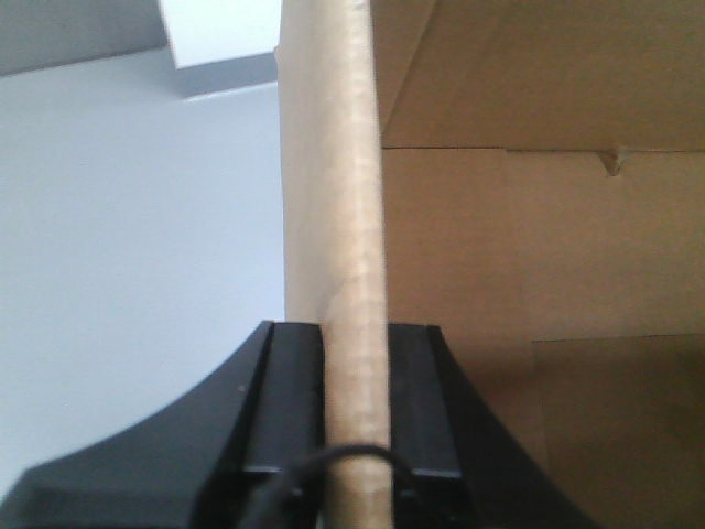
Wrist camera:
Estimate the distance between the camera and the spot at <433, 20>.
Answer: ~24.3 cm
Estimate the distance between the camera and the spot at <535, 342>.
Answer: ~34.6 cm
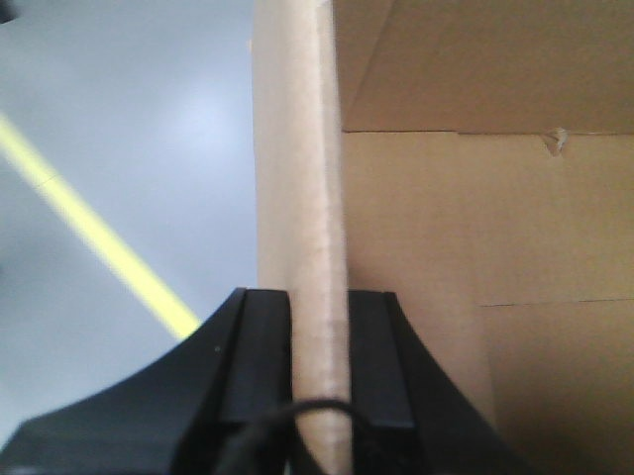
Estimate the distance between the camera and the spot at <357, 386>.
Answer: ~8.0 cm
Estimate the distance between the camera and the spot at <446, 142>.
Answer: ~36.2 cm
